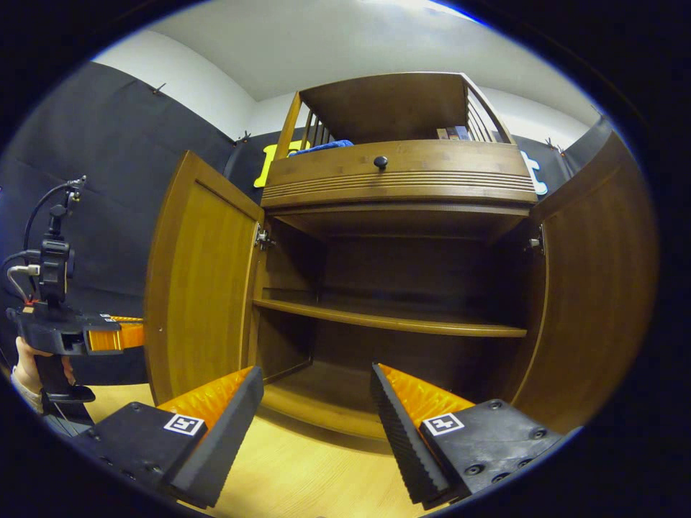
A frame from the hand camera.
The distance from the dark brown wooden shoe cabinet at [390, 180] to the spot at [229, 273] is 35 centimetres.
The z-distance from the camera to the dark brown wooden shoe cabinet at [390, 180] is 39 centimetres.
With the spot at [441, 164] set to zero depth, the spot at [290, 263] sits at 22 centimetres.
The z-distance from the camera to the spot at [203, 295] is 31 centimetres.
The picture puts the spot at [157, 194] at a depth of 74 centimetres.
